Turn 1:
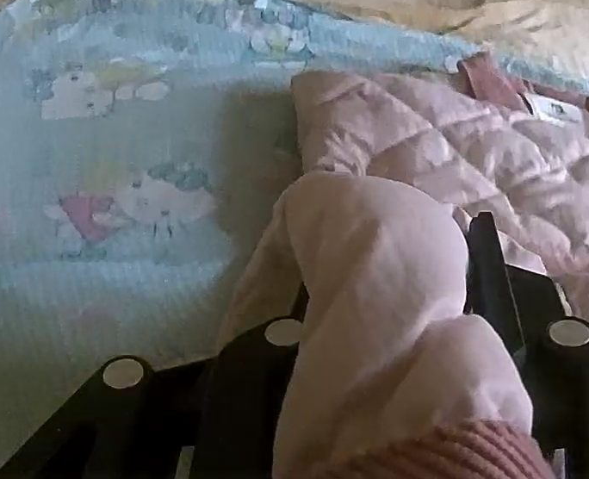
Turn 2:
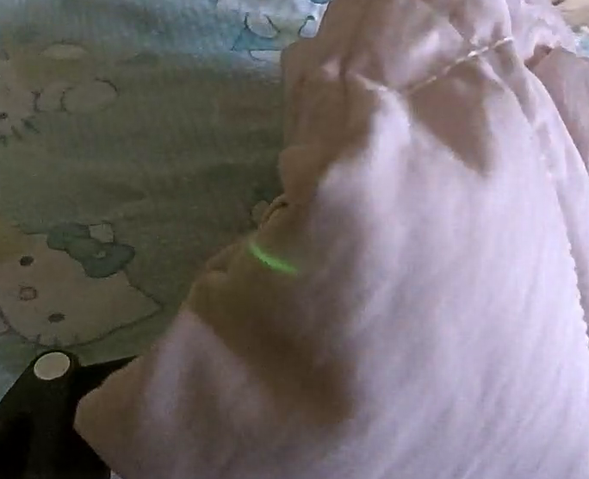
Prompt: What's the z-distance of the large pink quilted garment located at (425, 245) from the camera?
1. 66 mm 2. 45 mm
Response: 1

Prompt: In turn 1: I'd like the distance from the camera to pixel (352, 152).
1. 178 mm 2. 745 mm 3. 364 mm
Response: 3

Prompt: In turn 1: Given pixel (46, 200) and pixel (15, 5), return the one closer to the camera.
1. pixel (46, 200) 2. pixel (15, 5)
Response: 1

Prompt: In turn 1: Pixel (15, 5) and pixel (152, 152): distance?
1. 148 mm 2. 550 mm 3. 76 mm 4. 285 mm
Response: 4

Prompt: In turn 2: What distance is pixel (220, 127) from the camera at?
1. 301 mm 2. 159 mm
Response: 1

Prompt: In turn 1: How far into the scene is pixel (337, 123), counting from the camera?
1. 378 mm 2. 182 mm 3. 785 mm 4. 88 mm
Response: 1

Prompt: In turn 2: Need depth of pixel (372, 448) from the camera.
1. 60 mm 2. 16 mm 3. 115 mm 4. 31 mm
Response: 1

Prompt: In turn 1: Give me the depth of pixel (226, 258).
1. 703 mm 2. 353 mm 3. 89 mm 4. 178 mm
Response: 2

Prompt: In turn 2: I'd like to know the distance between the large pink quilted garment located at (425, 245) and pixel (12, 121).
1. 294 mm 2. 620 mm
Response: 1

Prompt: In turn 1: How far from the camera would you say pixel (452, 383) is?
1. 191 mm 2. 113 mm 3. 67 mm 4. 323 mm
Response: 3

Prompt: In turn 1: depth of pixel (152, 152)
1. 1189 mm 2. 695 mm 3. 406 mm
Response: 3

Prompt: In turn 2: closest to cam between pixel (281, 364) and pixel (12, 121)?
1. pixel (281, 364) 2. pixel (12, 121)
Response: 1

